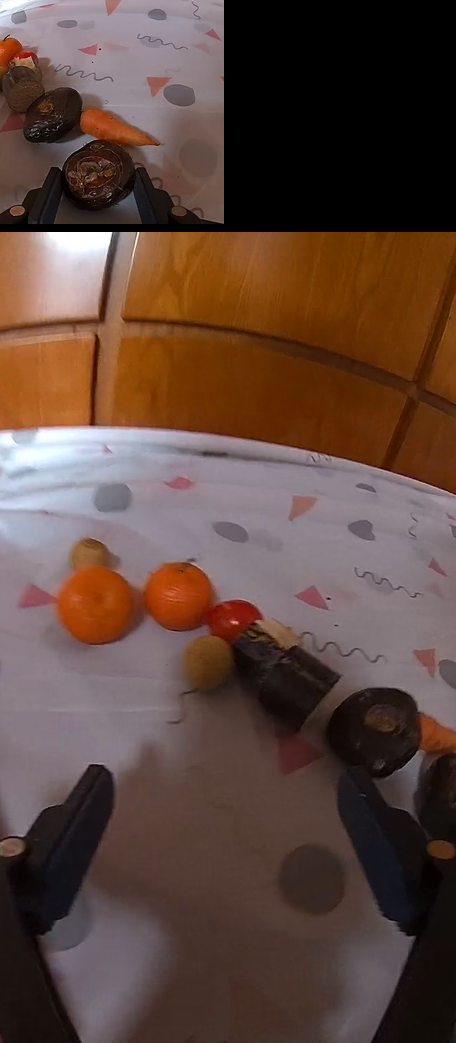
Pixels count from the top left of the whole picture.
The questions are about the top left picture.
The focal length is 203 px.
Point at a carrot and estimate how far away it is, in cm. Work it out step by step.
Position in the image: (115, 127)
Endpoints: (79, 116), (159, 145)
Size in the image = √((159 - 79)² + (145 - 116)²) = 85 px
Actual size ≈ 6.0 cm
Depth = focal length · actual size / size in the image = 203 · 6.0 / 85 = 14.3 cm
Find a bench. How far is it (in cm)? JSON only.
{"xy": [217, 60], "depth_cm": 20.8}
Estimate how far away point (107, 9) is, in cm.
28.4
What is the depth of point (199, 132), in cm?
14.7
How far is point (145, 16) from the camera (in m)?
0.28
